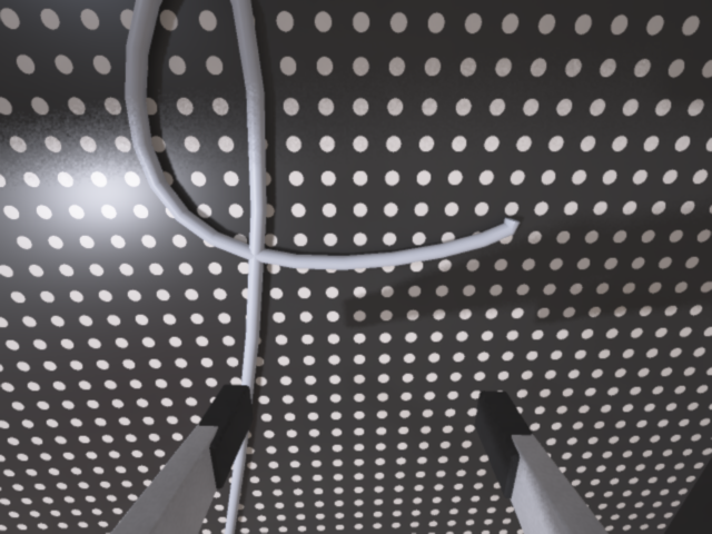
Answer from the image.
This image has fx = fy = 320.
Point x=545, y=250 lies at roughly 143 mm from the camera.
The range from the camera to point x=439, y=419 is 182 mm.
The picture puts point x=419, y=498 at a depth of 209 mm.
From where the picture was taken, point x=238, y=381 is about 166 mm away.
In the depth comparison of point x=369, y=525 and point x=709, y=464, the closer one is point x=369, y=525.
The range from the camera to point x=486, y=480 is 204 mm.
The real-world distance between point x=545, y=250 and point x=439, y=419 is approximately 110 mm.
The straight-line distance between point x=486, y=480 and point x=419, y=498 is 45 mm.
